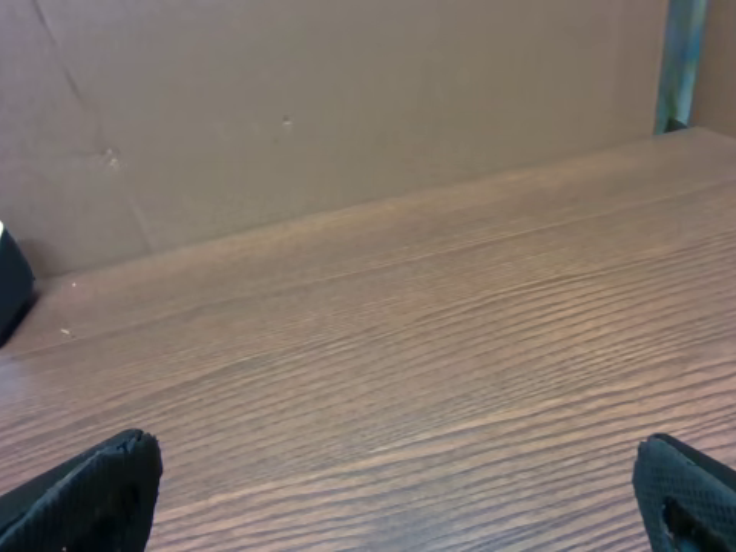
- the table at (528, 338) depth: 355 millimetres
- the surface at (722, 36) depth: 563 millimetres
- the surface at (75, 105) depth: 525 millimetres
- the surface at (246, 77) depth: 536 millimetres
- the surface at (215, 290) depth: 503 millimetres
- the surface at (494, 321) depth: 379 millimetres
